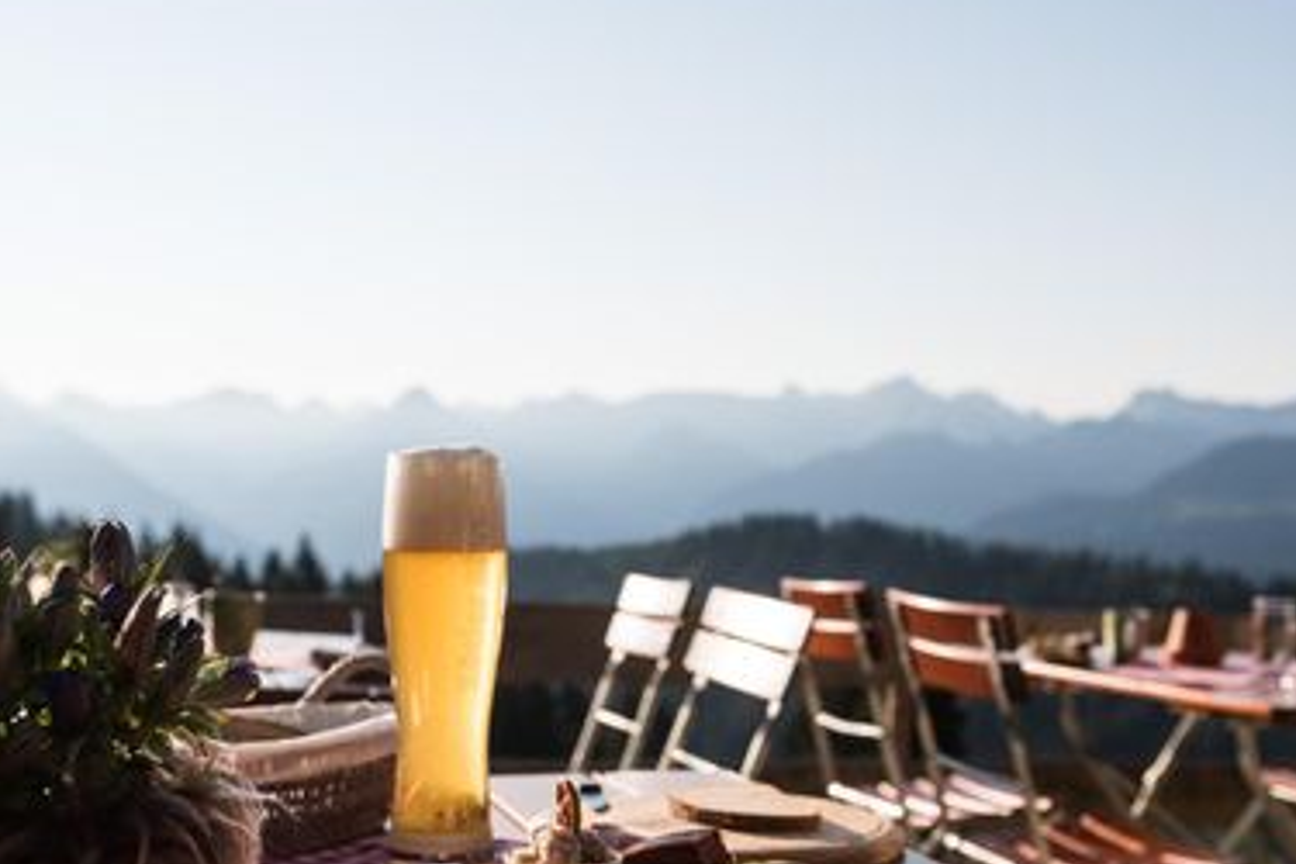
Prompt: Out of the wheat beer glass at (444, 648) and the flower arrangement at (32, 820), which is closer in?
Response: the flower arrangement

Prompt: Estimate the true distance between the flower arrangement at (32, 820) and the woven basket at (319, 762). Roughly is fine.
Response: 350 millimeters

